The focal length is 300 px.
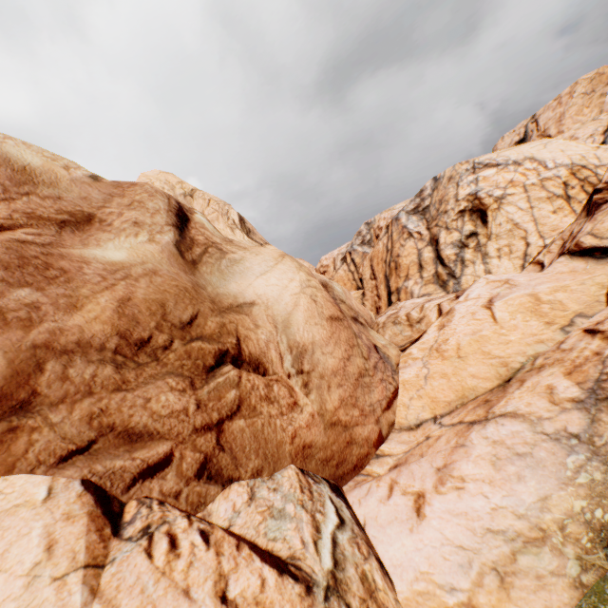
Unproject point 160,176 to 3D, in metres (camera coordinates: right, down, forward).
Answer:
(-8.25, -7.32, 17.42)

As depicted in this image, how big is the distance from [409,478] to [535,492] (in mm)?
2563

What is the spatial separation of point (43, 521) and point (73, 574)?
0.93 m

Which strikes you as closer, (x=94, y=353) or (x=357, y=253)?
(x=94, y=353)

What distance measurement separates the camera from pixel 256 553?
195 inches

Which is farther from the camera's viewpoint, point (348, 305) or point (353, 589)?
point (348, 305)

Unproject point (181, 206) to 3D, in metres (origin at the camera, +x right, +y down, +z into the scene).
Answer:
(-3.76, -3.00, 9.36)

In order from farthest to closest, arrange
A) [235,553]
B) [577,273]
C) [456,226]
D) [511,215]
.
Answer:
[456,226], [511,215], [577,273], [235,553]

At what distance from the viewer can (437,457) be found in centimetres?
776

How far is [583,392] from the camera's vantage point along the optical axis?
655cm

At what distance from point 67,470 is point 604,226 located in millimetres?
16033

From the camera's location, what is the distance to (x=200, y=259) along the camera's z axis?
8633 millimetres

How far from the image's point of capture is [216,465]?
6.33 metres

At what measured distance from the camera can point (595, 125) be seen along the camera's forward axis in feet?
103

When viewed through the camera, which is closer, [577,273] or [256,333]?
[256,333]

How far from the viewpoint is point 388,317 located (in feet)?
53.0

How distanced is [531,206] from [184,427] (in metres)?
23.8

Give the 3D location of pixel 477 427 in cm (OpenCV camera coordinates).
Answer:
(447, 317, 784)

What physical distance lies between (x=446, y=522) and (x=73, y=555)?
648 centimetres

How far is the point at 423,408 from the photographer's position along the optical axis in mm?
10281

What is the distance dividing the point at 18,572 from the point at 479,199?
88.3 ft

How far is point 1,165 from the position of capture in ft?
22.4

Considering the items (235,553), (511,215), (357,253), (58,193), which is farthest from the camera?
(357,253)
